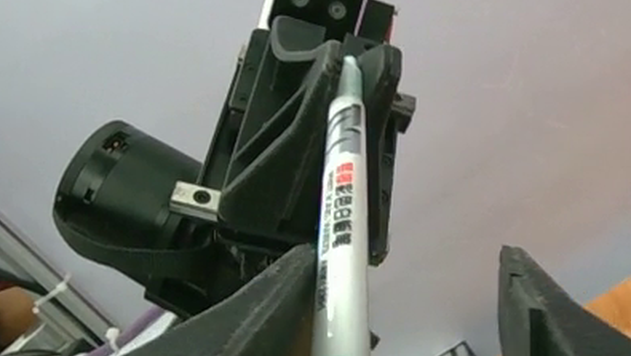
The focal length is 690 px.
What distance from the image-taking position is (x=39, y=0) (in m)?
0.65

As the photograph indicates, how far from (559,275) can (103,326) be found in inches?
19.51

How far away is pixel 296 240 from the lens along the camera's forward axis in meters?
0.24

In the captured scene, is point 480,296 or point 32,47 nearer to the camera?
point 32,47

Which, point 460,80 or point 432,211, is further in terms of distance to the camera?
point 432,211

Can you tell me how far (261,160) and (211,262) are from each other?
0.406ft

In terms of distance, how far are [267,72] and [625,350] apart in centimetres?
21.4

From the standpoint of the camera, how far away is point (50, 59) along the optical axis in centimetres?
67.0

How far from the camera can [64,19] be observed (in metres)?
0.66

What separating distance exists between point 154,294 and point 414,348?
1.682 ft

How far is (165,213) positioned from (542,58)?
1.515ft

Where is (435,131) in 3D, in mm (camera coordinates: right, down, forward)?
(123, -47, 690)

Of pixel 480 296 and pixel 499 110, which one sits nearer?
pixel 499 110

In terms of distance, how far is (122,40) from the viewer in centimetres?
66.2

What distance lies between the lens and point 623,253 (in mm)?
738

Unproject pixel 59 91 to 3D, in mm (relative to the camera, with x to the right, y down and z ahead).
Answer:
(-230, -80, 682)

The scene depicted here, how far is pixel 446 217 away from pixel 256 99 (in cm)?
49.0

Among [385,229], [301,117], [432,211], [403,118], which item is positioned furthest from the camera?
[432,211]

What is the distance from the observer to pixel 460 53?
65.7 cm

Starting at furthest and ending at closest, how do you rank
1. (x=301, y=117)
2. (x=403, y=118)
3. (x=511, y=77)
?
(x=511, y=77), (x=403, y=118), (x=301, y=117)

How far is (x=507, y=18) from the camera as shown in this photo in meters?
0.64

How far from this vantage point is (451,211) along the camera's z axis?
724 millimetres

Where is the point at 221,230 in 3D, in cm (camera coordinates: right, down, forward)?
(-3.2, 1.9, 25.2)
